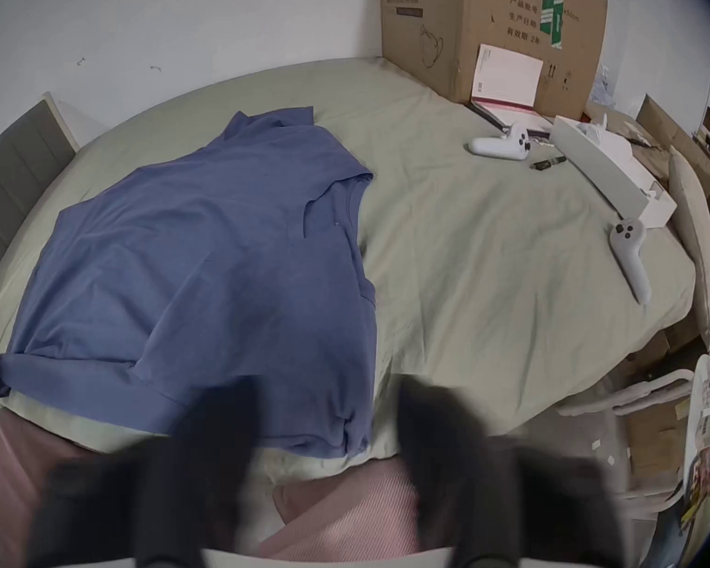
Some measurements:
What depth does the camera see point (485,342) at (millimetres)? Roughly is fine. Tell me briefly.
Close to 210 millimetres.

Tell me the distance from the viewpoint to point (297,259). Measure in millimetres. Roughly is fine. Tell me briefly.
Roughly 245 millimetres.

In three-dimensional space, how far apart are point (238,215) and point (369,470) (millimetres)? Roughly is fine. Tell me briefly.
Approximately 282 millimetres.

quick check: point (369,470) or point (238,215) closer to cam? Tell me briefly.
Going with point (369,470).

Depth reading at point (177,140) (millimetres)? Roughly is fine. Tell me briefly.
446 millimetres from the camera.

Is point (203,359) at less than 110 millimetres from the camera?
nope

